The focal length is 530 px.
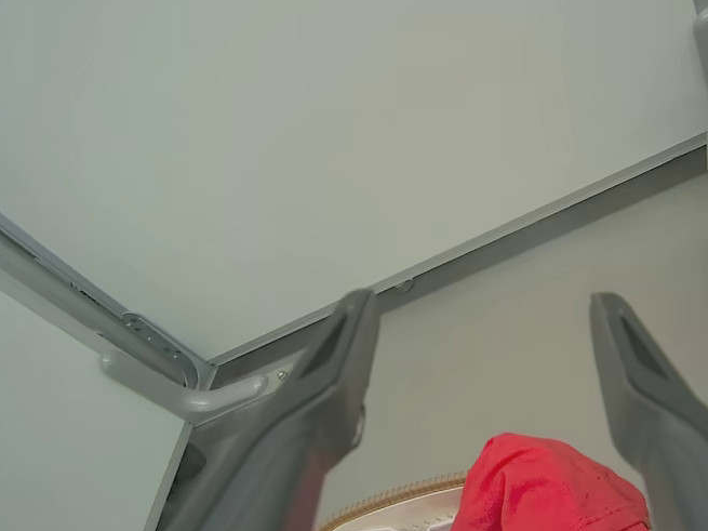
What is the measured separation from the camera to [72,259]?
35.81 inches

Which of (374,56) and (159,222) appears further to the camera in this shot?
(159,222)

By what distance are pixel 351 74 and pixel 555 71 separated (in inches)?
9.91

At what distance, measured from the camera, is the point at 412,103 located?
2.212 feet

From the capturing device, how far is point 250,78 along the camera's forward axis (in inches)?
26.96

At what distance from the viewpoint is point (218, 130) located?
0.74 metres

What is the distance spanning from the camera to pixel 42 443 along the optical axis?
2.459ft

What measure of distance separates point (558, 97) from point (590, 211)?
0.23 metres

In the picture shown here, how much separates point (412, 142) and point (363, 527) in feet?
1.52

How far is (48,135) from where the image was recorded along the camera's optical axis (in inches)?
30.32

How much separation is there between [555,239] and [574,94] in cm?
24.4

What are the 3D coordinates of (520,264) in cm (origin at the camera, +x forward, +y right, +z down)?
(80.8, 26.2, -0.1)

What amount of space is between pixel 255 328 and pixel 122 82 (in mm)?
439

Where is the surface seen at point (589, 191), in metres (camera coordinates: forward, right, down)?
(0.719, 0.339, -0.107)

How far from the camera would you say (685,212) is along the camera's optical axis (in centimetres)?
66.4

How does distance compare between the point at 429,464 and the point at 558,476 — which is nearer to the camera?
the point at 558,476

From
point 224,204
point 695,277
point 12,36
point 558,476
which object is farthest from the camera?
point 224,204

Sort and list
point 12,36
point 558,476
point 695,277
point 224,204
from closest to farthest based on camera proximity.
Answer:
point 558,476 → point 695,277 → point 12,36 → point 224,204

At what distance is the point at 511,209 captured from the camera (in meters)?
0.76

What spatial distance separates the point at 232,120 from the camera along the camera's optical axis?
72.5 centimetres

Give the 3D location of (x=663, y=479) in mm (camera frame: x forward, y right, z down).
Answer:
(66, 42, 30)

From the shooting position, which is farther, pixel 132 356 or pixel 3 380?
pixel 132 356

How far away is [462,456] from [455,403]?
0.259 feet
